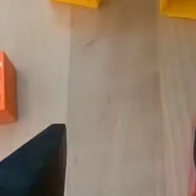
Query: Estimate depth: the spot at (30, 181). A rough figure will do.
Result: It's roughly 7 cm from the lens.
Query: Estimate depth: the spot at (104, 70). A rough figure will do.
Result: It's roughly 20 cm from the lens.
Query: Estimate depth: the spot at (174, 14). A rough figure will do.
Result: It's roughly 21 cm from the lens.
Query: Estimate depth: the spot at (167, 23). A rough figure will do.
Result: It's roughly 21 cm from the lens.
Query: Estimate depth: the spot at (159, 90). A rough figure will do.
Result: It's roughly 19 cm from the lens.
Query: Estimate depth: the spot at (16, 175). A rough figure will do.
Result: It's roughly 7 cm from the lens.
